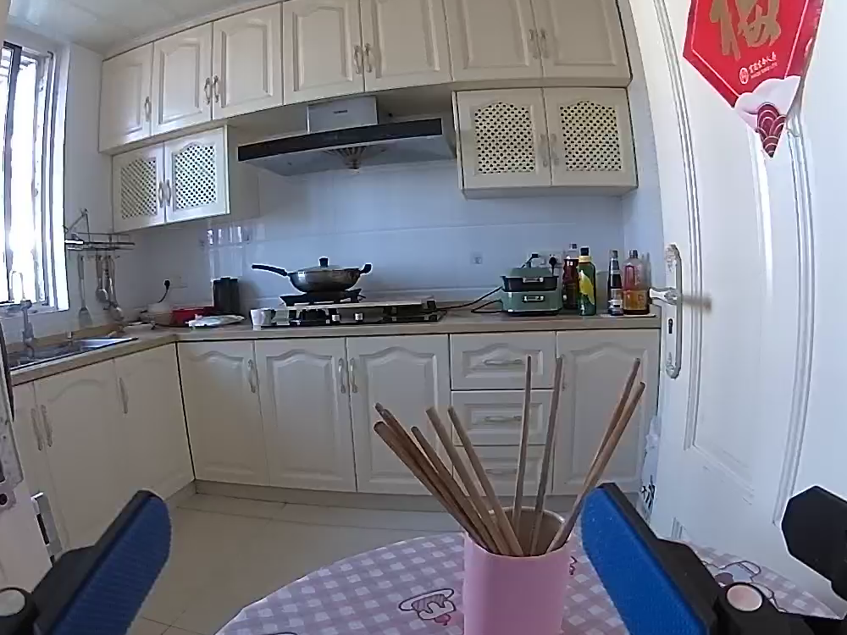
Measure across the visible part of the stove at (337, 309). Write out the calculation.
Actual size ≈ 67.8 cm
Edge pixels: (280, 311), (436, 306)
Size in pixels = √((436 − 280)² + (311 − 306)²) = 156 px
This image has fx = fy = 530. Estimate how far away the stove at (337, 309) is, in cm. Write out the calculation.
Distance from the camera = focal length × actual size ÷ size in pixels = 530 × 67.8 ÷ 156 = 230.3 cm
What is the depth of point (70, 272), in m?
2.239
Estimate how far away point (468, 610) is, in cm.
36.5
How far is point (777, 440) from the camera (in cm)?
54.2
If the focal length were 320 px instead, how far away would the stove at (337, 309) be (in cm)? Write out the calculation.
Distance from the camera = focal length × actual size ÷ size in pixels = 320 × 67.8 ÷ 156 = 139.1 cm
